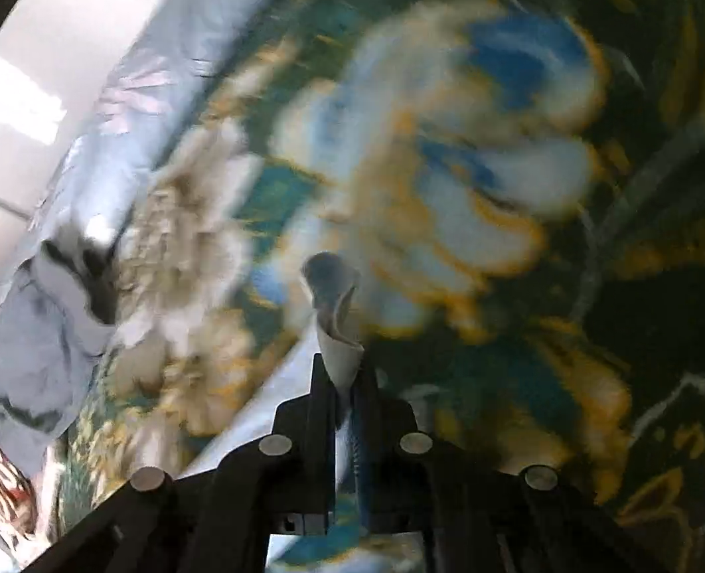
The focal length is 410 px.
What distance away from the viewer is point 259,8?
1.172 feet

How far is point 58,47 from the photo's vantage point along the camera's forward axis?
0.995 meters

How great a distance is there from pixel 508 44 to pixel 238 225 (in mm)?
185

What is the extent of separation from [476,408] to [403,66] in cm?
17.0

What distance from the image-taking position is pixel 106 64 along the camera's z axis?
1.134 m

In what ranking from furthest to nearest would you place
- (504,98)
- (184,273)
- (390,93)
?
(184,273) → (390,93) → (504,98)

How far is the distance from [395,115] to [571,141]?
8.9 centimetres

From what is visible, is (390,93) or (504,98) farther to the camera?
(390,93)

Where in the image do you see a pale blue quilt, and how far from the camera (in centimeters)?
(153, 102), 35.5 centimeters

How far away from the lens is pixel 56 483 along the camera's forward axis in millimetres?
331

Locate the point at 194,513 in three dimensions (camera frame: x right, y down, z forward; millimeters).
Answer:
(-29, 44, 65)

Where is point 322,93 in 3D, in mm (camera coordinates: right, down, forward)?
(-18, -120, 234)

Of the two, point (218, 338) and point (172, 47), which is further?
point (172, 47)

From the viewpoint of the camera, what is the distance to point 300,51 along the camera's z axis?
0.900 ft

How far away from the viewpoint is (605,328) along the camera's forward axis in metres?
0.100

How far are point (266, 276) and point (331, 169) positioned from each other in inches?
2.57

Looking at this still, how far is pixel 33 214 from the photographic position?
96.5cm

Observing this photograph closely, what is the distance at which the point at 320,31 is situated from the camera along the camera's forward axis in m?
0.266
